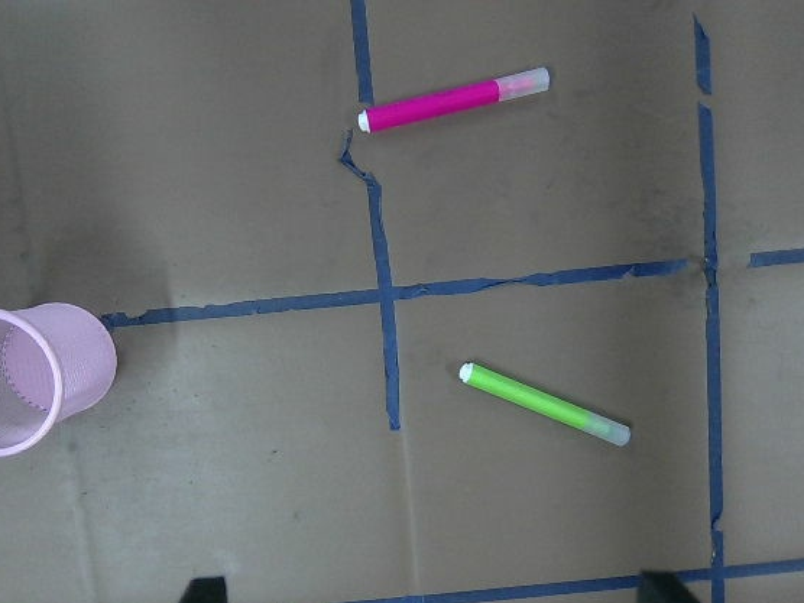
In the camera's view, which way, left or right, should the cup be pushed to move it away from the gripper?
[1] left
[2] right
1
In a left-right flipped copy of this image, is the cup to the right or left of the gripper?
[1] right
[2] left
1
